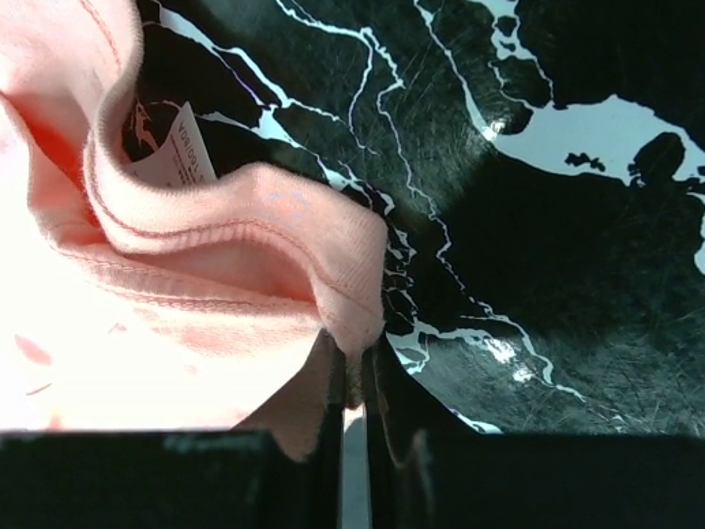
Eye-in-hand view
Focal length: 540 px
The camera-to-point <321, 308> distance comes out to 135 millimetres.
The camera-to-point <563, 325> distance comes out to 115 millimetres.
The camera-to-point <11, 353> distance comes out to 326 millimetres.
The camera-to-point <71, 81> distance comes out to 155 millimetres.
